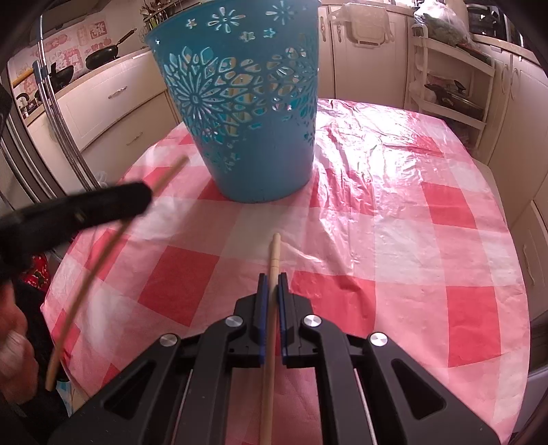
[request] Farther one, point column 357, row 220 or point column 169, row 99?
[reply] Point column 169, row 99 is the more distant one.
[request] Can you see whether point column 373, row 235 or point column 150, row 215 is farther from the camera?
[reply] Point column 150, row 215 is farther.
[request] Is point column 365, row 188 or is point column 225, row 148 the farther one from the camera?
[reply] Point column 365, row 188 is deeper.
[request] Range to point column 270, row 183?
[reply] The depth is 16.5 centimetres.
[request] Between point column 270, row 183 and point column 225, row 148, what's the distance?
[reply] Somewhere around 4.7 centimetres.
